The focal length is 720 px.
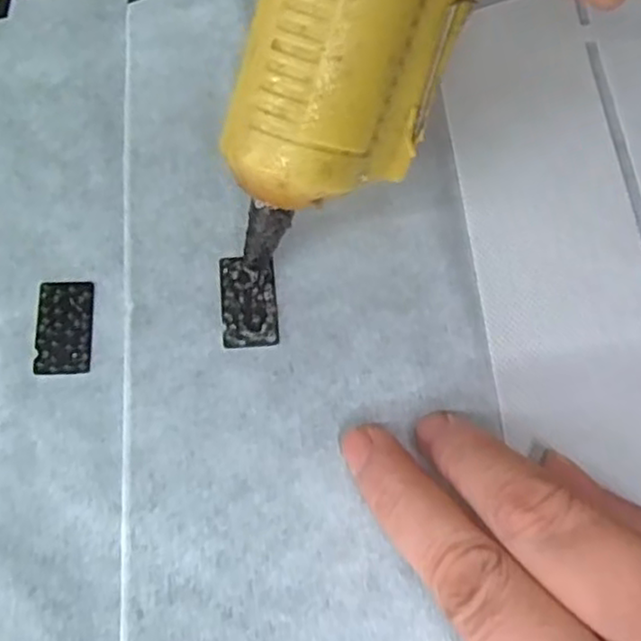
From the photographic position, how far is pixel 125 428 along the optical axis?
19.6 centimetres

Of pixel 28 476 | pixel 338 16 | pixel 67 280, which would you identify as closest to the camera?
pixel 338 16

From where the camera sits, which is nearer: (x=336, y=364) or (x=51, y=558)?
(x=51, y=558)

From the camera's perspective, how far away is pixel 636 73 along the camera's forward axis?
9.94 inches

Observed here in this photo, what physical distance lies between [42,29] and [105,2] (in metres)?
0.024

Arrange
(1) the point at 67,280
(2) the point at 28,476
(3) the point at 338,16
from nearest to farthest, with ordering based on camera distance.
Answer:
(3) the point at 338,16, (2) the point at 28,476, (1) the point at 67,280

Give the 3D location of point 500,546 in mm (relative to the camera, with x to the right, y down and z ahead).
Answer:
(39, 49, 161)

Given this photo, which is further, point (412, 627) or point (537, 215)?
point (537, 215)

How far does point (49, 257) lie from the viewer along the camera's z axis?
214 mm

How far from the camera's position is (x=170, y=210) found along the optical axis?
8.72 inches

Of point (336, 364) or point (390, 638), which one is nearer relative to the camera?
point (390, 638)

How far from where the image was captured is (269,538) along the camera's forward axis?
0.618ft

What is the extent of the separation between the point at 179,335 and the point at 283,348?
0.100 ft

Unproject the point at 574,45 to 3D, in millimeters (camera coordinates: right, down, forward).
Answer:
(86, -94, 255)

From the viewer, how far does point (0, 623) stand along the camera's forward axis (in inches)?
6.83

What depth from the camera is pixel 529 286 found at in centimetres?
21.9

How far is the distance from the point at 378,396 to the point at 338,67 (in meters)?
0.089

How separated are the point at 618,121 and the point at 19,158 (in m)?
0.195

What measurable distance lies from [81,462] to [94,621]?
1.61 inches

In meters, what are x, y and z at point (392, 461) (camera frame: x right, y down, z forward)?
(0.018, 0.035, 0.181)

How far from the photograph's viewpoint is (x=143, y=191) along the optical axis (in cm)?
22.3

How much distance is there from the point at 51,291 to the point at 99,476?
58 mm

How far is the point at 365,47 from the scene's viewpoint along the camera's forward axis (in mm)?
169
